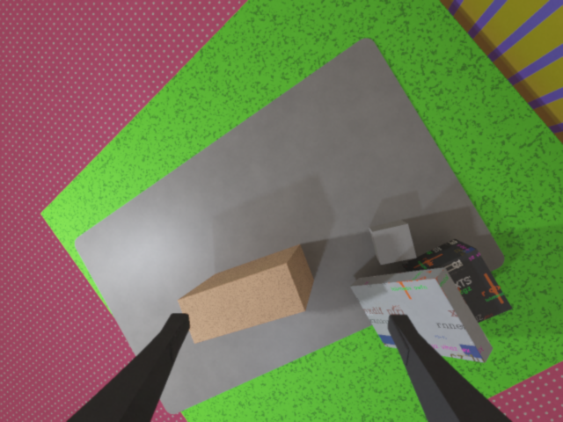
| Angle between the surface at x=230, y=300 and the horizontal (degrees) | 0 |
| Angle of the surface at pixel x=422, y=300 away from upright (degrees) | 44 |
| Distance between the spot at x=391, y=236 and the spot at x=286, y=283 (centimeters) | 17.0 |
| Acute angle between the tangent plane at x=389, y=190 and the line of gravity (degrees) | 90 |
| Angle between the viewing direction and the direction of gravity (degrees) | 13 |
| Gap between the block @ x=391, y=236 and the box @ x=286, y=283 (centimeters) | 11.3 |
